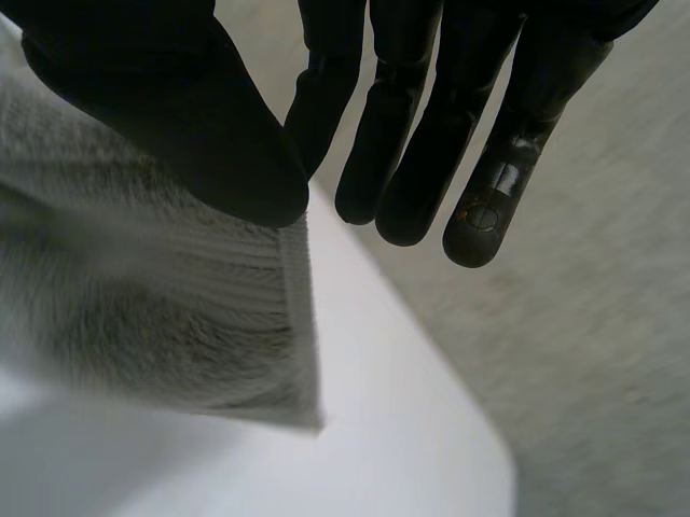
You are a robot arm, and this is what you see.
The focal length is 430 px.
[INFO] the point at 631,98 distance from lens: 53 cm
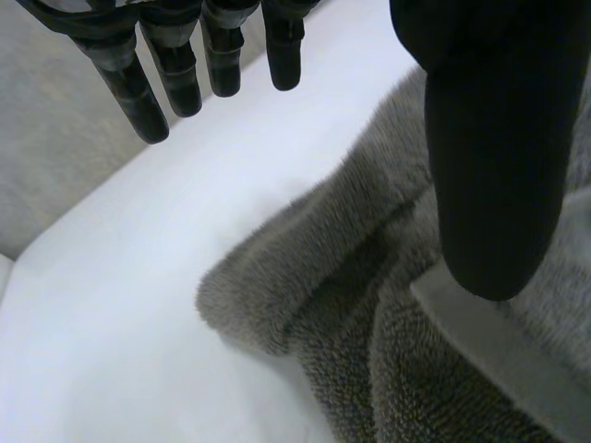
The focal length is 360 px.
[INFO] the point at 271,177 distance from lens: 35 cm
